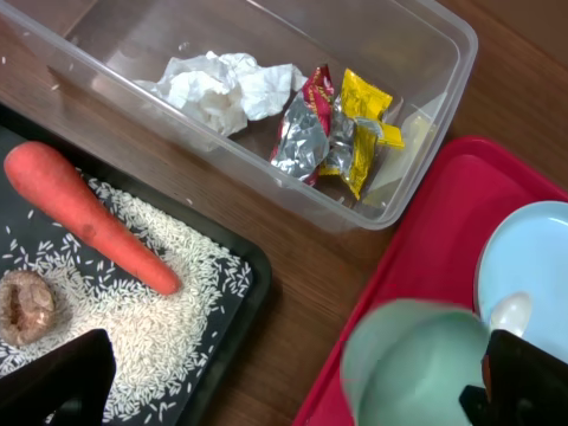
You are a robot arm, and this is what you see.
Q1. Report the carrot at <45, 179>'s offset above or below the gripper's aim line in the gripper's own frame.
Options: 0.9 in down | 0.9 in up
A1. 0.9 in down

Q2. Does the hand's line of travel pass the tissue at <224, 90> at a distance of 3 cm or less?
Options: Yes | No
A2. No

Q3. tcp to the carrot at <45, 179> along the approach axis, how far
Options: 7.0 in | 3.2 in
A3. 7.0 in

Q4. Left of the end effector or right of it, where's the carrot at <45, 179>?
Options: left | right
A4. left

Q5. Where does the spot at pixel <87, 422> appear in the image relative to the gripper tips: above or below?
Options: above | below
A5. below

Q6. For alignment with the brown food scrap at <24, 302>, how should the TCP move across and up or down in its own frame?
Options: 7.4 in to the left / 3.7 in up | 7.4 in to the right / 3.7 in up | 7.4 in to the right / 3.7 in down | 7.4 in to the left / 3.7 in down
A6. 7.4 in to the left / 3.7 in down

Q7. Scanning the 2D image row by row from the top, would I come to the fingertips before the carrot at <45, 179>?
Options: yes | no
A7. no

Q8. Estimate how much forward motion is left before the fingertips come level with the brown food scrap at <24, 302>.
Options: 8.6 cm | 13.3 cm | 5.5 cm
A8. 13.3 cm

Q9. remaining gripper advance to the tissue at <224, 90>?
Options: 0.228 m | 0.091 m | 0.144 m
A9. 0.228 m

